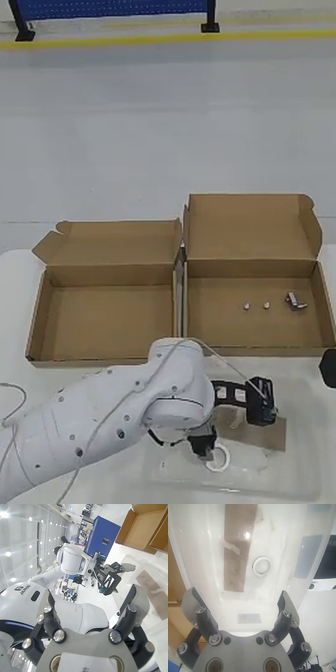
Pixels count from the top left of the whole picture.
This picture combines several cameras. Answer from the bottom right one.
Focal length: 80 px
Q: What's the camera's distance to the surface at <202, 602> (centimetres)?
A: Approximately 8.6 centimetres.
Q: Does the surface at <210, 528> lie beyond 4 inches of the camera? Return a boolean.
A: True
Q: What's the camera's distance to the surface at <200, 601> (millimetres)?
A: Approximately 85 millimetres.
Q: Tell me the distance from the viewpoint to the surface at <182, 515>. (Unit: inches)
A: Approximately 5.2 inches.
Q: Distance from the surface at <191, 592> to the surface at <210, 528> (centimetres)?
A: Approximately 15.0 centimetres.
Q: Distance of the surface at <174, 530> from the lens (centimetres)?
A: Approximately 14.1 centimetres.
